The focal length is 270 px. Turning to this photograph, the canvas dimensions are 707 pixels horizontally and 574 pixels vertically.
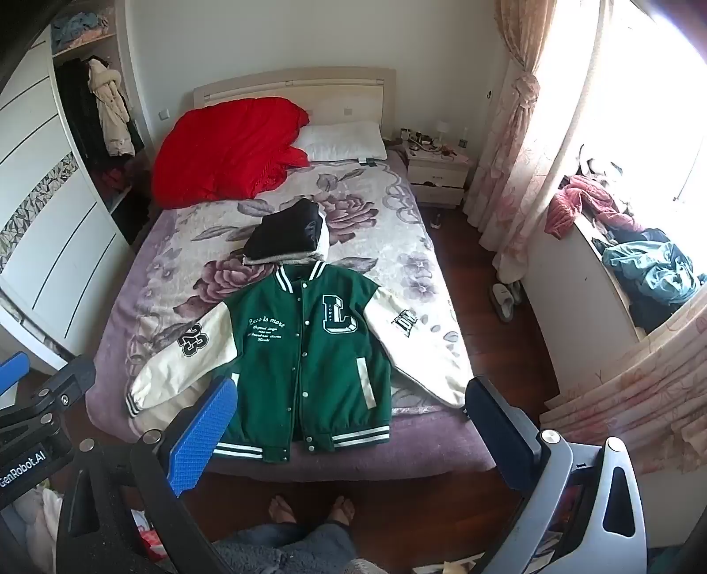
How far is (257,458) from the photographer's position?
0.579 metres

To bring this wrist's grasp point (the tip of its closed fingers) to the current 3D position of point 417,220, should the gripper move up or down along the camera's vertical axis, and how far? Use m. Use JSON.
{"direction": "up", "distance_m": 0.387}

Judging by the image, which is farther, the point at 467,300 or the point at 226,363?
the point at 467,300

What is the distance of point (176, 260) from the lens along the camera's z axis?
0.966 metres

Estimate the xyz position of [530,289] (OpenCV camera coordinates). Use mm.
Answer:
(1059, -51, 1358)

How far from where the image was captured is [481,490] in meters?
0.857

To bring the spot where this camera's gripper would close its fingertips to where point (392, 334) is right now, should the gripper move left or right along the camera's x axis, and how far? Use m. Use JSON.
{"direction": "right", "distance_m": 0.116}

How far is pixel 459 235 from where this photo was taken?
1.761 meters

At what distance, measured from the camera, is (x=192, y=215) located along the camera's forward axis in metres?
1.129

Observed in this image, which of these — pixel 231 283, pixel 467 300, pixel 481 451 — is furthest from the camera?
pixel 467 300

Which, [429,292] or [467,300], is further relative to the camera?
[467,300]

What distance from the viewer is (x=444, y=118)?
1571 mm

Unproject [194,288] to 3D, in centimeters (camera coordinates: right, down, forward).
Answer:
(-58.6, -3.7, 88.2)

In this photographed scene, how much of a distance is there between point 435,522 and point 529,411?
2.363ft

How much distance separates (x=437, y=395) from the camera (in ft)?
2.259

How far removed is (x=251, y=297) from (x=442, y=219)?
152.8 centimetres

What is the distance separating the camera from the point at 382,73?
4.144ft

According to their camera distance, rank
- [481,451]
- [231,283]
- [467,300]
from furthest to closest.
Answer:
[467,300] > [231,283] > [481,451]

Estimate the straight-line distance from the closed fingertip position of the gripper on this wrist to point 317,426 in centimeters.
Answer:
57.0

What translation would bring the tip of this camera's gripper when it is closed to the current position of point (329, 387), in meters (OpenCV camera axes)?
(-0.061, 0.197, 0.555)

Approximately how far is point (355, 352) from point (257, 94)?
5.411 feet

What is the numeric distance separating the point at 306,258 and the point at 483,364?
0.987 meters

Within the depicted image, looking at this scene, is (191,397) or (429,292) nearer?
(191,397)

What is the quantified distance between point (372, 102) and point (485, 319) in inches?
59.71

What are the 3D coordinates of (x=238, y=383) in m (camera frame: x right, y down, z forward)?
(-0.315, 0.238, 0.679)

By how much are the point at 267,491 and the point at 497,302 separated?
149.7cm

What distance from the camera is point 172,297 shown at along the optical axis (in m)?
0.857
